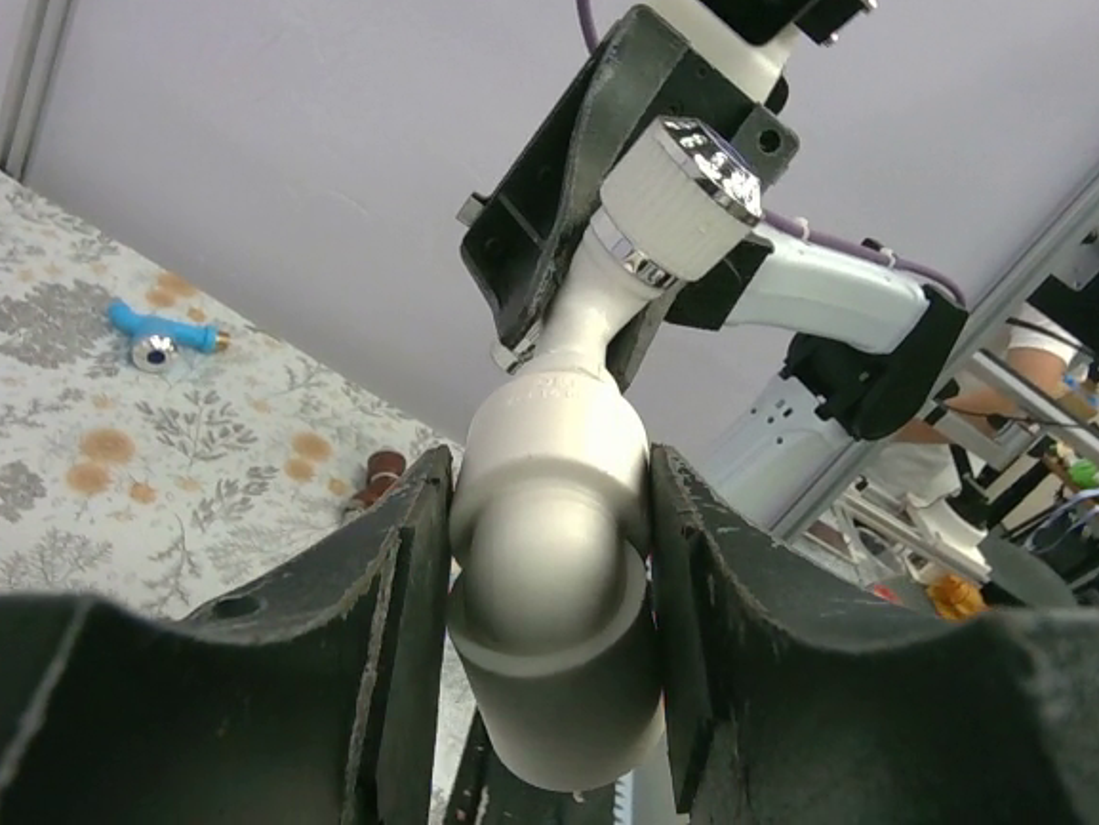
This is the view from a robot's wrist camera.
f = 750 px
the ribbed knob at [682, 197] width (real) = 35 millimeters.
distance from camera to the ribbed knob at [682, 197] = 179 millimeters.
